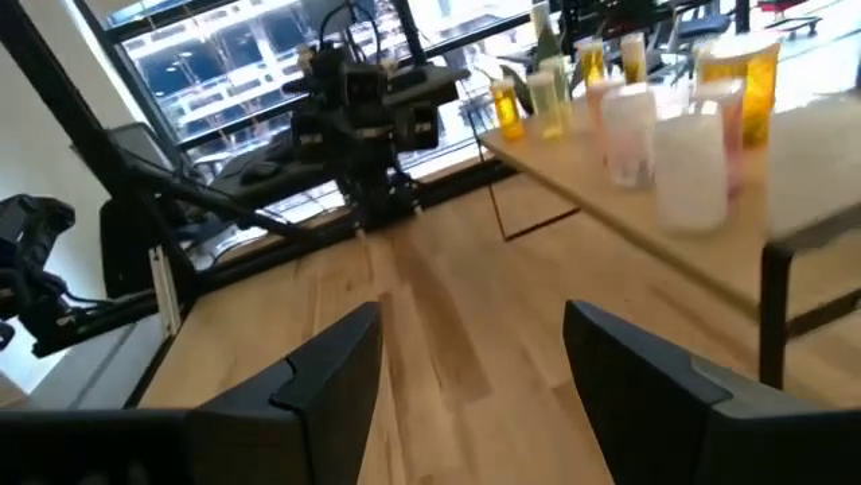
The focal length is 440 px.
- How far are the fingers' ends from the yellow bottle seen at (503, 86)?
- around 420 mm
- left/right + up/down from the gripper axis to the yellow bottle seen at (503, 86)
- right 61 mm, up 49 mm
